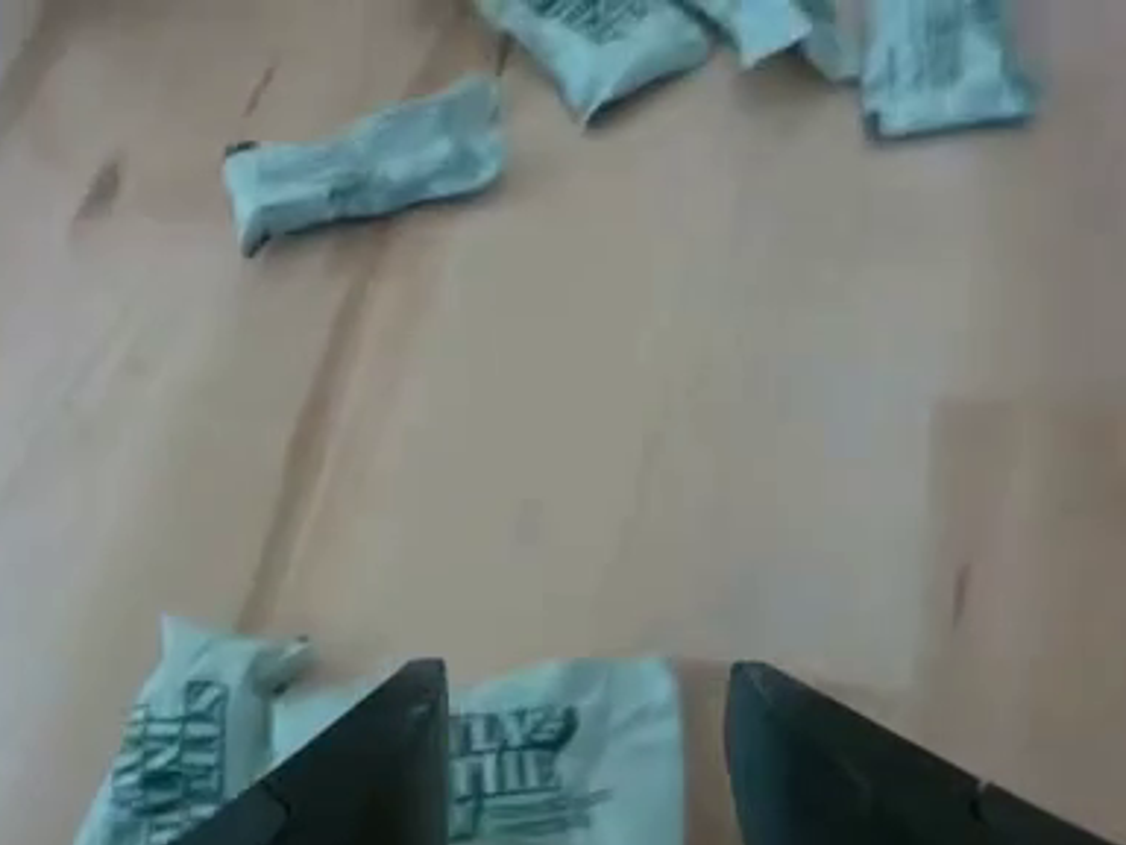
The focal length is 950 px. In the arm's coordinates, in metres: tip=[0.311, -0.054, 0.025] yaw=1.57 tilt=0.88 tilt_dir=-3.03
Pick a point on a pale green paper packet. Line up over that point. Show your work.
Pale green paper packet: at (426, 151)
Going straight down, the gripper lands at: (600, 751)
Offset right in the image ≈ -0.027 m
Offset up in the image ≈ 0.117 m
Image right, in the arm's axes = (cos(yaw), sin(yaw)) = (cos(1.57), sin(1.57)) = (0.001, 1.000)
Image up, in the arm's axes = (-sin(yaw), cos(yaw)) = (-1.000, 0.001)
Move = offset right × image right + offset up × image up = -0.027 × (0.001, 1.000) + 0.117 × (-1.000, 0.001) = (-0.117, -0.027) m
Goal = tip + move = (0.311, -0.054) + (-0.117, -0.027) = (0.194, -0.081) m
Distance to move = √((-0.117)² + (-0.027)²) = 0.120 m
Lined up before the move (within 0.02 m)? 0.120 ≥ 0.02, so no
